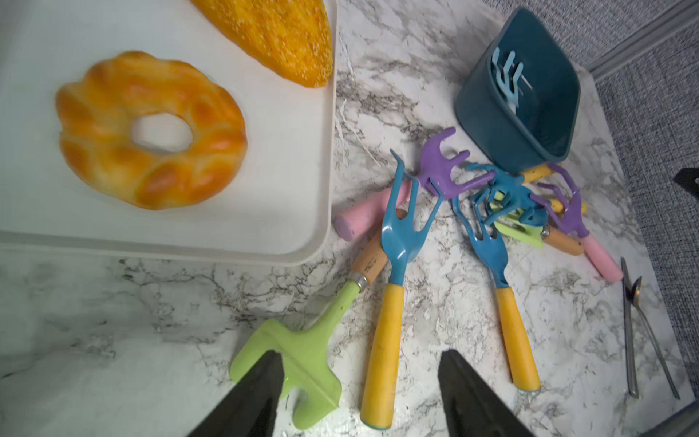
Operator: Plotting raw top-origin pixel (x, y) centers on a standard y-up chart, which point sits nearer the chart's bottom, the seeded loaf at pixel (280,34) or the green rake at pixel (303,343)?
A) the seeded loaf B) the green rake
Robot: A) the seeded loaf
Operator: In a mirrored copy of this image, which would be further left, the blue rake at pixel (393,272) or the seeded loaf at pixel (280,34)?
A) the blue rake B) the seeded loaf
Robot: A) the blue rake
